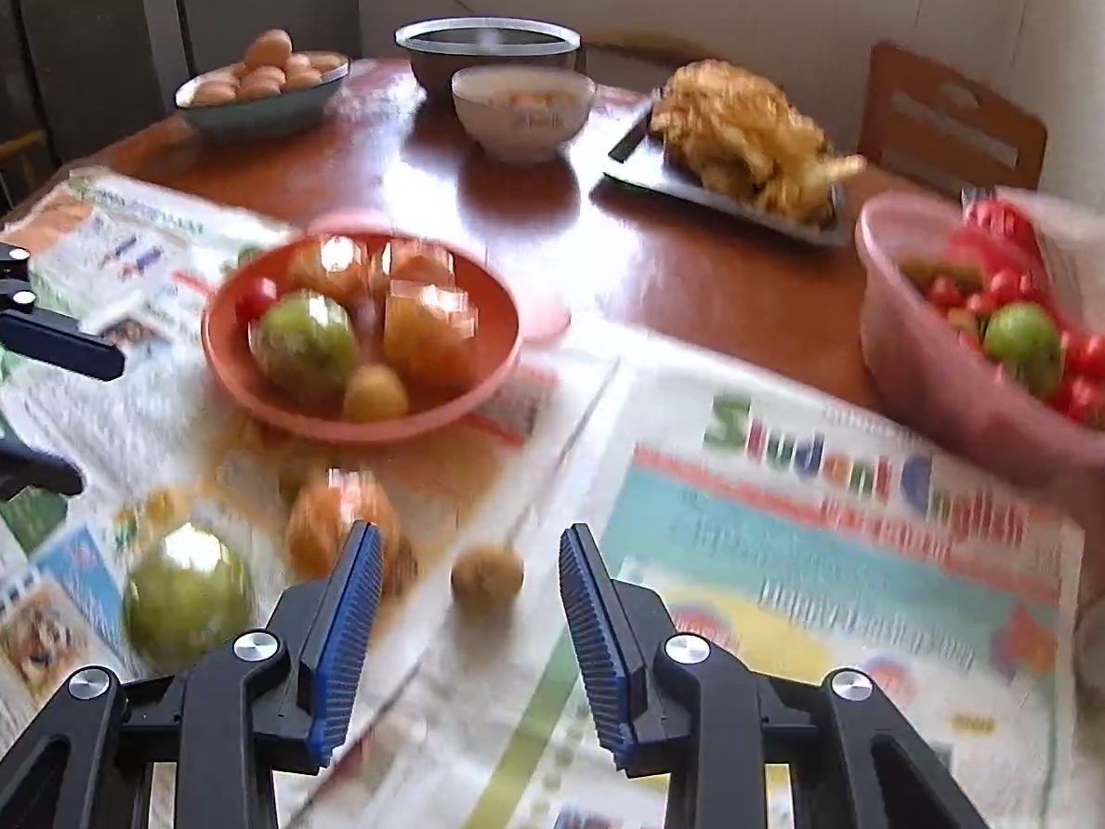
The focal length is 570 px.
If the photo is flipped horizontally, on which side of the tomato located at 261,291 would the small round tan fruit located at 488,572 appear: right or left?
left
In pixel coordinates, is x of the tomato located at 261,291 minus x of the small round tan fruit located at 488,572 positive or negative?
negative
